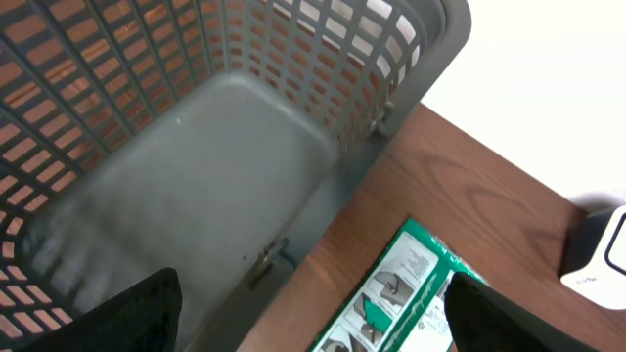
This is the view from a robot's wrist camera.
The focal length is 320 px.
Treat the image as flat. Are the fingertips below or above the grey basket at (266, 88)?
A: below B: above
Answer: A
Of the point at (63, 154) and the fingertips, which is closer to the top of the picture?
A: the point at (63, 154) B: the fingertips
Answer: A
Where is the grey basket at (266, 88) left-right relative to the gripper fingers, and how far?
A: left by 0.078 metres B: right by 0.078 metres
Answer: A
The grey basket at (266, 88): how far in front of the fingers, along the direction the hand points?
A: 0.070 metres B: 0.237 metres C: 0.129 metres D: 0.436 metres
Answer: D
